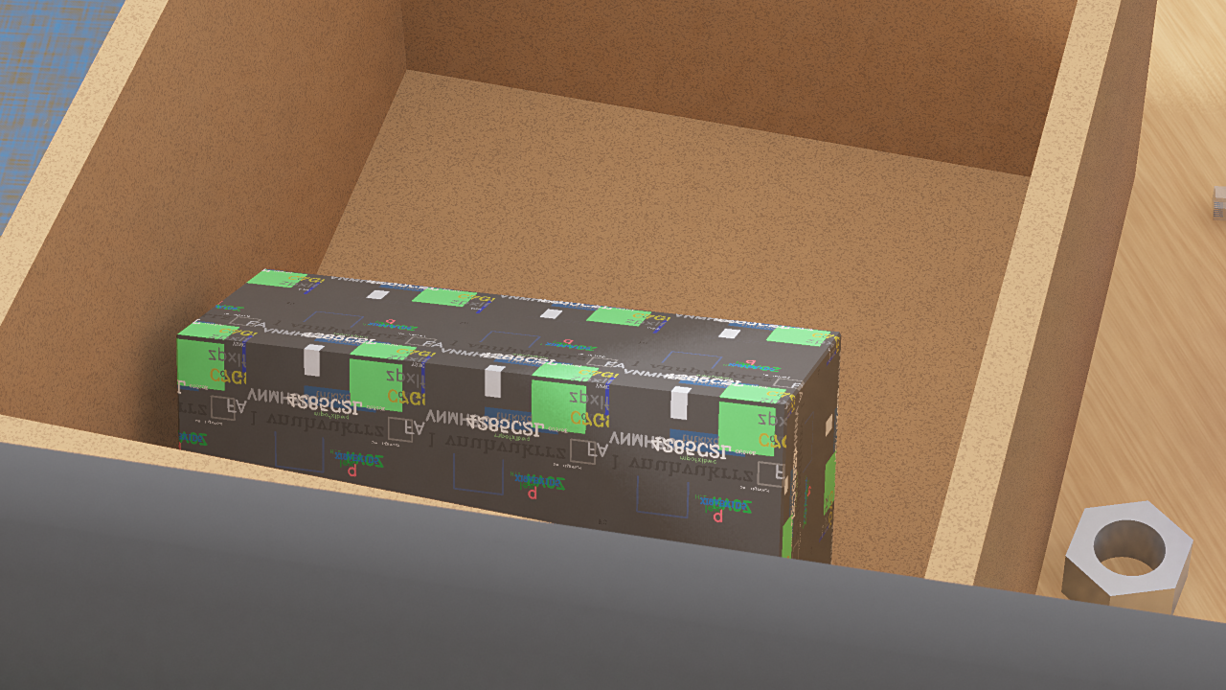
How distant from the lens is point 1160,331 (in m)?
1.289

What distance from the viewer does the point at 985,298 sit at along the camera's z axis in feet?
4.256

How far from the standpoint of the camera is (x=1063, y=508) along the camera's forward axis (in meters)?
1.234

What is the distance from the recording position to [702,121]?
4.471 feet

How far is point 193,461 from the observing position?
969mm

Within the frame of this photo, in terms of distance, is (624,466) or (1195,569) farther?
(1195,569)

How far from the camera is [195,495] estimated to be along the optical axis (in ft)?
1.888

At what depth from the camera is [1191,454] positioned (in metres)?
1.249

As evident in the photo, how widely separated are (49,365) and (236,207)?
0.165 meters

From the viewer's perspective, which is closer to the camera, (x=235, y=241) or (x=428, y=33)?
(x=235, y=241)

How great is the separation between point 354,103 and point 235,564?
0.766m

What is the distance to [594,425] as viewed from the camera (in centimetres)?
108.6

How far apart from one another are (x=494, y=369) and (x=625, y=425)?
4.5cm

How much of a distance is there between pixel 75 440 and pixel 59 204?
0.092m

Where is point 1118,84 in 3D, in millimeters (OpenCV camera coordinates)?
(165, -85, 1146)

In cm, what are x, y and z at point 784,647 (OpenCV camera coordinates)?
(2.8, 4.8, 56.3)

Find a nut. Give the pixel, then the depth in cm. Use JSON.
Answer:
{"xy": [1133, 540], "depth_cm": 121.2}

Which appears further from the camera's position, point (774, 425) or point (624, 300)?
point (624, 300)
